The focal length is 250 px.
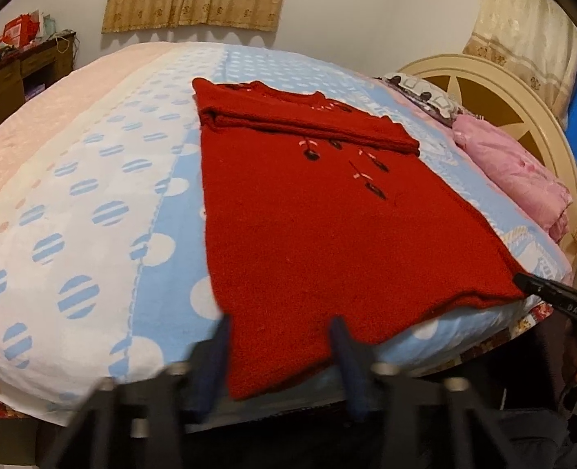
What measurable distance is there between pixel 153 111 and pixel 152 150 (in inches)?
5.54

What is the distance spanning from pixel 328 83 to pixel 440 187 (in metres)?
0.558

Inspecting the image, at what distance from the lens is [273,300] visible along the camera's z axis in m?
0.123

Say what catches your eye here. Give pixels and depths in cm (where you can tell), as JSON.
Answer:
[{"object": "pink pillow", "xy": [512, 175]}, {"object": "cream headboard", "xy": [492, 90]}, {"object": "red knitted sweater", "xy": [320, 224], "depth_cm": 17.8}]

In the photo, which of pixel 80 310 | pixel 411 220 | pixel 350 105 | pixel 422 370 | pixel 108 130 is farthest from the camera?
pixel 350 105

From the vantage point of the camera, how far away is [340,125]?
35.7 cm

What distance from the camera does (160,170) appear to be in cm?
20.5

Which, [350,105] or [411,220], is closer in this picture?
[411,220]

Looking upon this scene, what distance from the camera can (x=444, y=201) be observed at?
28.7 centimetres

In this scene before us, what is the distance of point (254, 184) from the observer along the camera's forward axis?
7.97 inches

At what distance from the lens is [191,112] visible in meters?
0.322

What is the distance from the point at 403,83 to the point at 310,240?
4.868 feet

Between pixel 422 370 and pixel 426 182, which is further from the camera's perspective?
pixel 426 182

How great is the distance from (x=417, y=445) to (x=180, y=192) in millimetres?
209

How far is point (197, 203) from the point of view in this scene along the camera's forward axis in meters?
0.181

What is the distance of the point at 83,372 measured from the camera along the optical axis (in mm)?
77

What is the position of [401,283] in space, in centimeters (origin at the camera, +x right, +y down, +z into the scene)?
(7.4, 3.1, 15.0)

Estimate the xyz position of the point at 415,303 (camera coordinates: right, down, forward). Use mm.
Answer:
(80, 42, 138)
